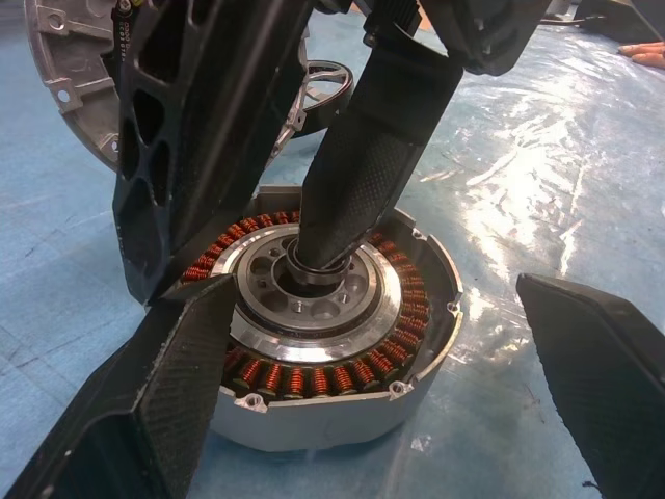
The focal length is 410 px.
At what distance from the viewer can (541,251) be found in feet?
0.662

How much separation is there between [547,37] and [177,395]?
26.56 inches

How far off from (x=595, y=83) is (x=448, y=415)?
0.446 metres

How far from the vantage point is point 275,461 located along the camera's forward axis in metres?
0.110

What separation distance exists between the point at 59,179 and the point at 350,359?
0.546ft

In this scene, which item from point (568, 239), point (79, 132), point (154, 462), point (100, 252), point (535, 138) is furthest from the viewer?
point (535, 138)

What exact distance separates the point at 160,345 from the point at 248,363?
4.2cm

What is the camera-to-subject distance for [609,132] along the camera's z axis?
0.328m

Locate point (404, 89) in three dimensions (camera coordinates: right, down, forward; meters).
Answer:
(0.018, -0.040, 0.101)

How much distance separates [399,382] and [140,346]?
0.195 ft

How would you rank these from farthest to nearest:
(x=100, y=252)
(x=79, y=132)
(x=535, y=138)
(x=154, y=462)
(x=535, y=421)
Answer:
(x=535, y=138) > (x=100, y=252) > (x=535, y=421) > (x=79, y=132) > (x=154, y=462)

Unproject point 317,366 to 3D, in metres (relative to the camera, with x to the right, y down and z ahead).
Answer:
(-0.004, 0.029, 0.104)

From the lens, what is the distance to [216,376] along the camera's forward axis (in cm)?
8.8

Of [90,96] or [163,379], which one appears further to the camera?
[90,96]

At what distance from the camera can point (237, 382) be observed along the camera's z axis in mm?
99

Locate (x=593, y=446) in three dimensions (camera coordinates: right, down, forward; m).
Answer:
(0.047, 0.035, 0.073)

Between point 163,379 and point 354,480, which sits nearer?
point 163,379

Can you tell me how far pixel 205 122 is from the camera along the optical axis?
0.059 m

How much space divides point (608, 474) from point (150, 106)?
0.095 m

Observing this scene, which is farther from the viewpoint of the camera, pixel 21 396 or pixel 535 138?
pixel 535 138

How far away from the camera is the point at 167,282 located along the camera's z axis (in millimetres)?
72

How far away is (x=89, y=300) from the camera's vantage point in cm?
14.1

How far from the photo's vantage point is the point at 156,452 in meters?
0.060
